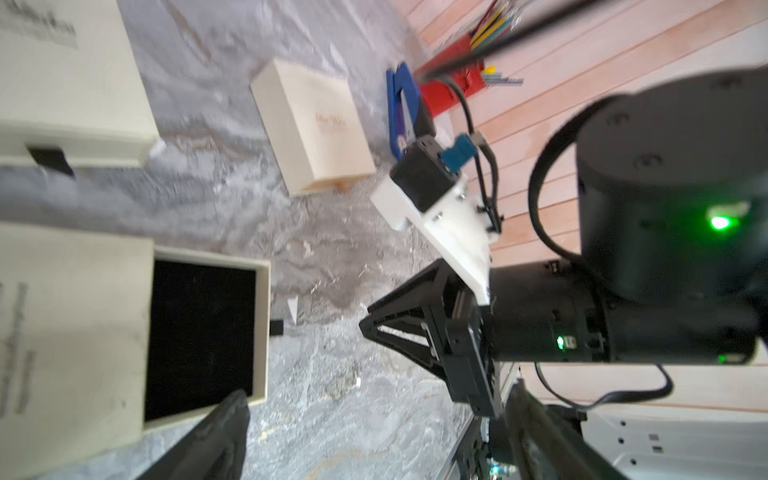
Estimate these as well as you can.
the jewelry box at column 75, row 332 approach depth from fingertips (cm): 1.1
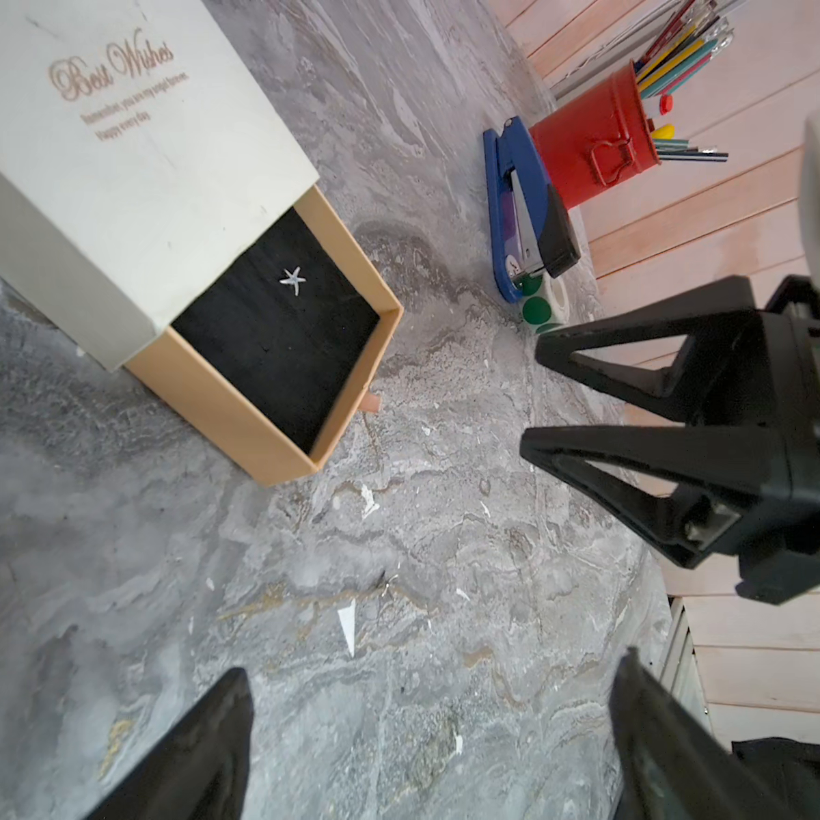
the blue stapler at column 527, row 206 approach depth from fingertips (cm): 34.0
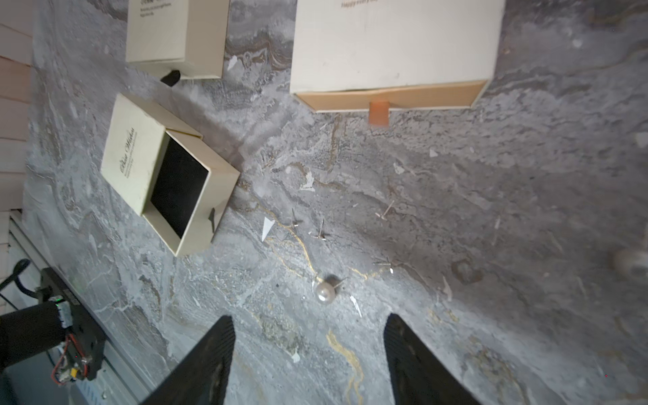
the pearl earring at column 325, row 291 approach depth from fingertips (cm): 4.7
